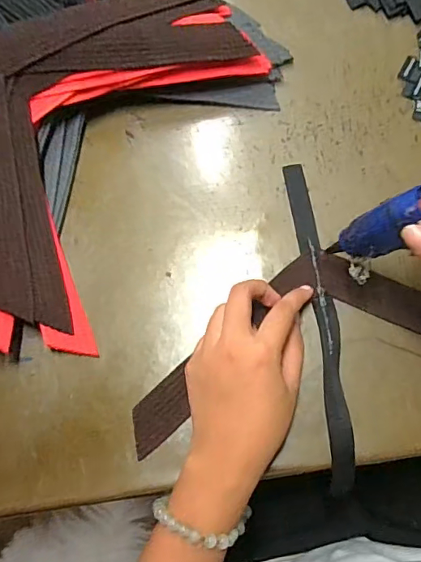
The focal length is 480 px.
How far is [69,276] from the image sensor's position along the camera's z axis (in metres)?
0.378

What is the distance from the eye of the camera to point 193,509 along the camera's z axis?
0.297 m

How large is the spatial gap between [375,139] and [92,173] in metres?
0.239

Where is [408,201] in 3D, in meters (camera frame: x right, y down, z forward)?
(0.118, -0.047, 0.278)

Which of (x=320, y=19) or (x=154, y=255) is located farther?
(x=320, y=19)

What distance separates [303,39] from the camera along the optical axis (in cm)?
43.7

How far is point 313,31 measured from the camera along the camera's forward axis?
0.441 metres

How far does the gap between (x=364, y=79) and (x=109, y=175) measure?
9.34 inches

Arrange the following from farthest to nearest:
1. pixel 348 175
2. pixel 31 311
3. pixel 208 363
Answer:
pixel 348 175, pixel 31 311, pixel 208 363

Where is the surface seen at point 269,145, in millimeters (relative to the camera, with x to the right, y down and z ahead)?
(51, -113, 407)

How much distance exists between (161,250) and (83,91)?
143 millimetres

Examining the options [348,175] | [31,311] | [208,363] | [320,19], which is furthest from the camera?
[320,19]

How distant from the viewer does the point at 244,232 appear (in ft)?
1.273

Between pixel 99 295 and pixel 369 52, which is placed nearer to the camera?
pixel 99 295

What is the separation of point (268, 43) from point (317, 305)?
0.229 meters

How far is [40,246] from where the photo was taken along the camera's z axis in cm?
37.4

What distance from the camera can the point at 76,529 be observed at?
862 mm

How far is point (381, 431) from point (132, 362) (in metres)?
0.190

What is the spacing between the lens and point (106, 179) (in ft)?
1.343

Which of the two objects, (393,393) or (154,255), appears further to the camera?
(154,255)

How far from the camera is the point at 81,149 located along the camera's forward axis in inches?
16.25

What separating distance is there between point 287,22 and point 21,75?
0.235 meters

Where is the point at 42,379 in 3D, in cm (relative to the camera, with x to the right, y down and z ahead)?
(-12.2, 7.4, 36.8)
